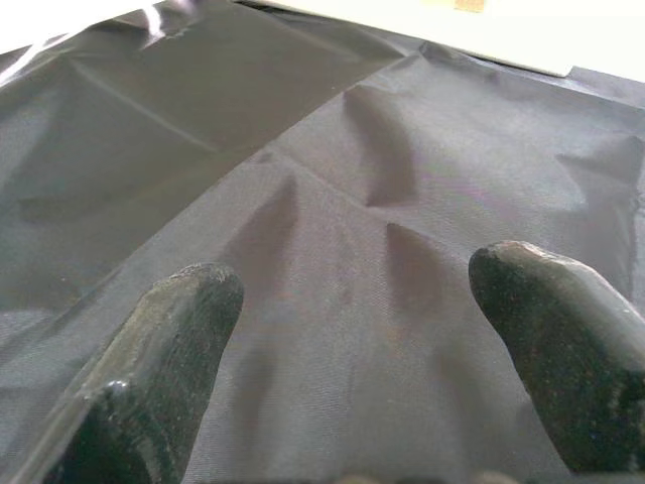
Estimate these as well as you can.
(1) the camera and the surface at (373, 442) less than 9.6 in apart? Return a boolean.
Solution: True
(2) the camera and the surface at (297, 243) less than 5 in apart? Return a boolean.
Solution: False
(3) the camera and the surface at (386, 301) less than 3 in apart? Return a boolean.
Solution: False
